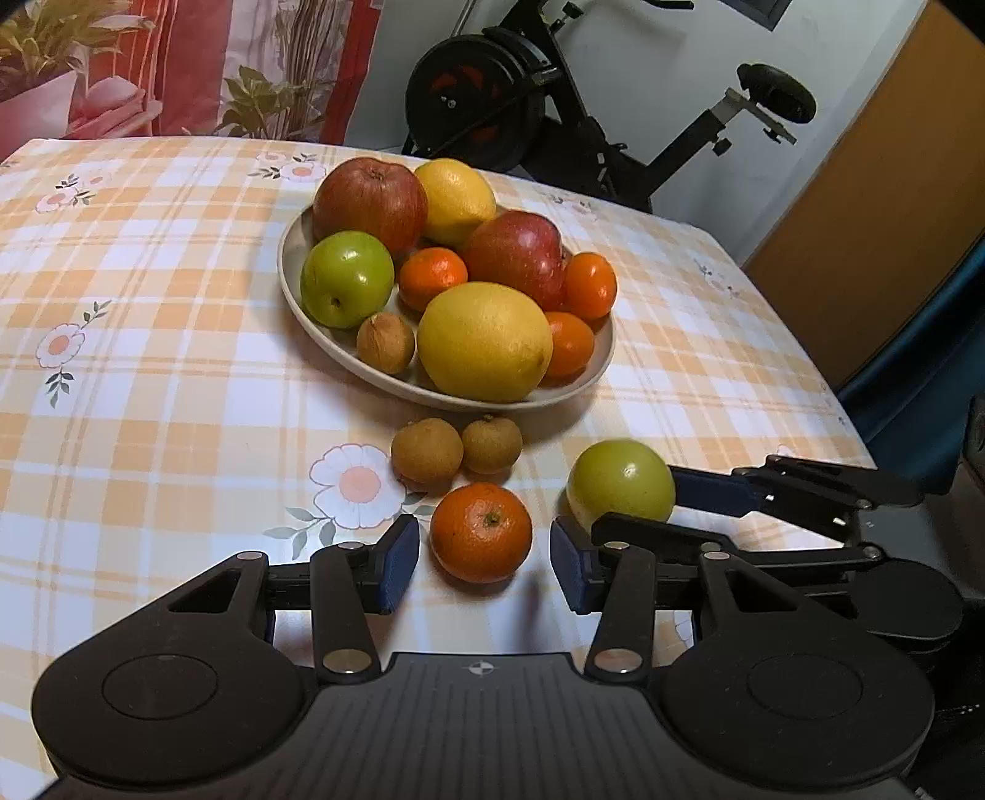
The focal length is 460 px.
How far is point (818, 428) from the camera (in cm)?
34.9
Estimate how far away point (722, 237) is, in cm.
119.7
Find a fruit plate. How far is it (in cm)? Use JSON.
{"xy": [296, 290], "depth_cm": 20.6}
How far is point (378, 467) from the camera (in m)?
0.19
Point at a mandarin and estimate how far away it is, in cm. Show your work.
Location: (481, 531)
Opposite edges: (481, 482), (481, 584)
Size in the image = 584 − 482 = 102 px
Actual size ≈ 3.7 cm
Distance = focal length × actual size ÷ size in the image = 460 × 3.7 ÷ 102 = 16.7 cm
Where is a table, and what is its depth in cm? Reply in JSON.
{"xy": [154, 382], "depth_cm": 17.0}
